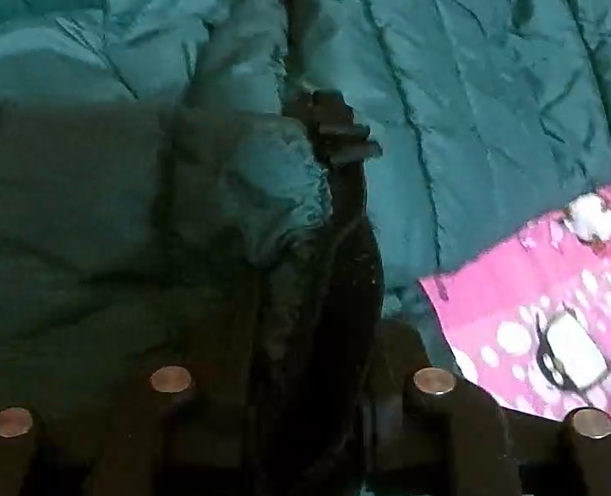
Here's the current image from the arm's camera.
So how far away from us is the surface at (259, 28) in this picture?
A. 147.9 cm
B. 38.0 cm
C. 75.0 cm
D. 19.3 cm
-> D
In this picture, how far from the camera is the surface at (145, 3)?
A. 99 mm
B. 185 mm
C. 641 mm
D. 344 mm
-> B
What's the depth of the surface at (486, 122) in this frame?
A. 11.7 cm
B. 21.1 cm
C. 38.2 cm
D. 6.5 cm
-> B
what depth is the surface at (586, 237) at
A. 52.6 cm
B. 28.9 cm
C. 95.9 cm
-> B
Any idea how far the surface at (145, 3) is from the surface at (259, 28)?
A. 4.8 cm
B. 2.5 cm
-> A
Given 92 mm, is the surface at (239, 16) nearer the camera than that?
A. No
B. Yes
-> A
